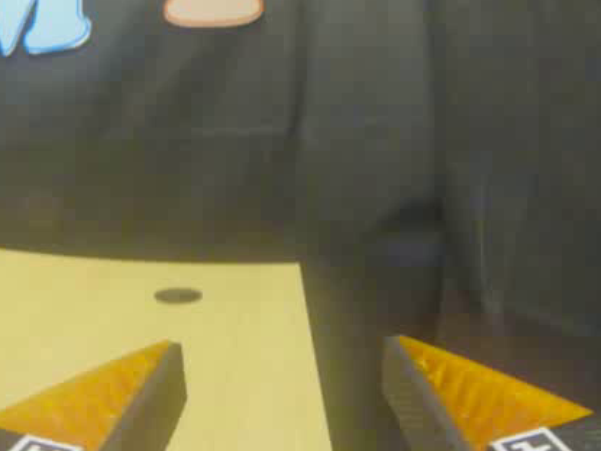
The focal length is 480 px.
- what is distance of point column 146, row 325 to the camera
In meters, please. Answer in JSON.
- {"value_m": 0.387}
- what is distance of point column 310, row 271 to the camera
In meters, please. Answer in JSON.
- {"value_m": 0.725}
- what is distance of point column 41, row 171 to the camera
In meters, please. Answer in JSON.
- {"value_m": 0.724}
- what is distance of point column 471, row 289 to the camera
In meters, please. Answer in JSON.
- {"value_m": 0.556}
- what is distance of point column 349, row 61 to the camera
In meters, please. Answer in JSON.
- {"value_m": 0.668}
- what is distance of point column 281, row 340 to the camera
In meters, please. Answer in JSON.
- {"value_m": 0.378}
